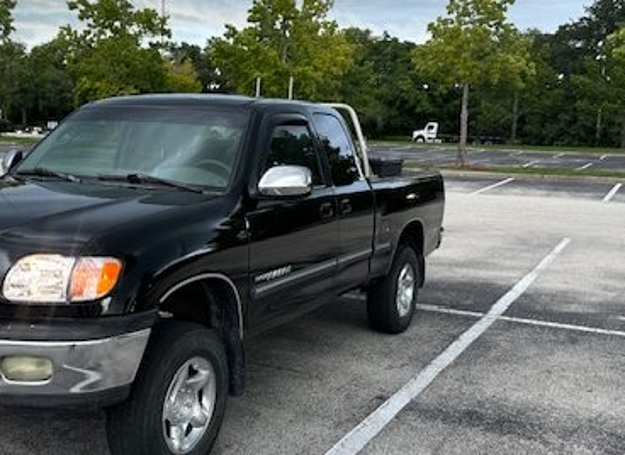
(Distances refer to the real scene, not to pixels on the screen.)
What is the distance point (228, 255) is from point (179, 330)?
53 cm

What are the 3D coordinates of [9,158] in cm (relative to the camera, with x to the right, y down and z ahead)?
(-200, -46, 515)

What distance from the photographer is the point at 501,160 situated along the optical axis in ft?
130

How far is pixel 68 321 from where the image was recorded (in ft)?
10.6

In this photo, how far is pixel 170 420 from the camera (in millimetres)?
3710

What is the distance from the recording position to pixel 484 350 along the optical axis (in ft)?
20.9

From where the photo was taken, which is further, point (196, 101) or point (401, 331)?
point (401, 331)

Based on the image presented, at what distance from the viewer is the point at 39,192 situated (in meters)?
4.05

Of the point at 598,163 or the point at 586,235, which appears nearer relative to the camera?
the point at 586,235

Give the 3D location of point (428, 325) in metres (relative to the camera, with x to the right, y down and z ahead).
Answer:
(1.00, 0.85, 7.10)

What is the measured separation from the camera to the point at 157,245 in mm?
3519

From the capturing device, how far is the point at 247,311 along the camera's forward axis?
4262mm

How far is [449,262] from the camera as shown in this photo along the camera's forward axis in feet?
34.1

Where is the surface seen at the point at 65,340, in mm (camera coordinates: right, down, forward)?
(-1000, 458, 3171)

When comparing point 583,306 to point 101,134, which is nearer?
point 101,134

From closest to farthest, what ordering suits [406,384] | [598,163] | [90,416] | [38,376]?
[38,376]
[90,416]
[406,384]
[598,163]

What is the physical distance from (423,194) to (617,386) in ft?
7.27

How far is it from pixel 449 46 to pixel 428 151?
696 inches

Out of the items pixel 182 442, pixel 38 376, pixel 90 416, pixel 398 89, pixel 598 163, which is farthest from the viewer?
pixel 398 89

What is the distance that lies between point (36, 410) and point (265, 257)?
159 centimetres

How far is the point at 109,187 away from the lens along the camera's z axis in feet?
13.9

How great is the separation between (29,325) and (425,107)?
75265mm

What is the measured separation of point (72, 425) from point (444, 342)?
10.7ft
